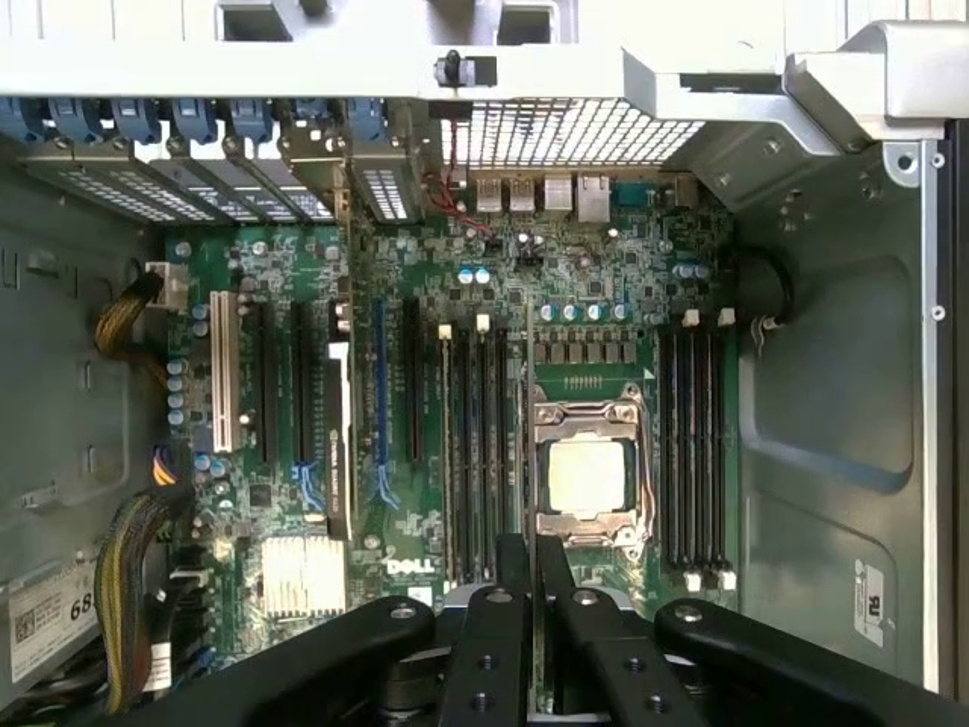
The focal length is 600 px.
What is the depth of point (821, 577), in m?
0.269
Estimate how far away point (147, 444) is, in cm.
31.6
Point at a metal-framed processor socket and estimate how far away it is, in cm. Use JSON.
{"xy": [589, 474], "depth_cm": 33.3}
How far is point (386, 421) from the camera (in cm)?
33.4
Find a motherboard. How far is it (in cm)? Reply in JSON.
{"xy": [305, 290], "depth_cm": 33.2}
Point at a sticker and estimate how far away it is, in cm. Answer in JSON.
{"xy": [46, 618], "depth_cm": 24.3}
